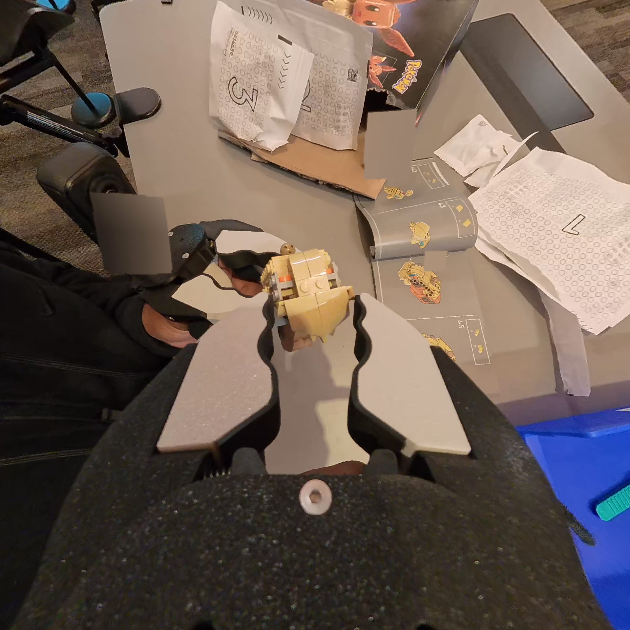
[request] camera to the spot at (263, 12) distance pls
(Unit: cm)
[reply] 29.4 centimetres
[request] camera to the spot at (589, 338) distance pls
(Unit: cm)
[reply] 31.9 centimetres
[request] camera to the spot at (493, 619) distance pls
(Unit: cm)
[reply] 3.7 centimetres
